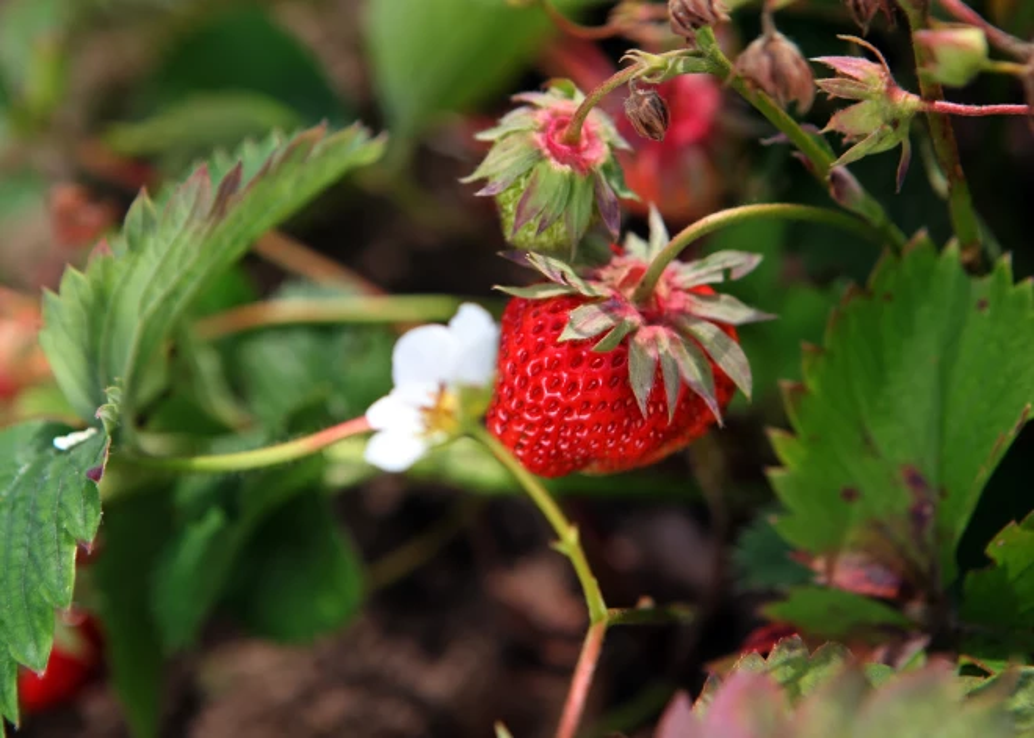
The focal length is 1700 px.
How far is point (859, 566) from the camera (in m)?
0.222
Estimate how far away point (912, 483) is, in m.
0.216
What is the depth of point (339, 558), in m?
0.263
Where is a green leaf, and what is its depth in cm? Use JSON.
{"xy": [179, 259], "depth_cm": 21.7}
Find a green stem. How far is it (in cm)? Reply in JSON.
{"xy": [329, 314], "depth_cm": 29.0}
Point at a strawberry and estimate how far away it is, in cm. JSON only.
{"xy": [616, 359], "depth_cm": 20.0}
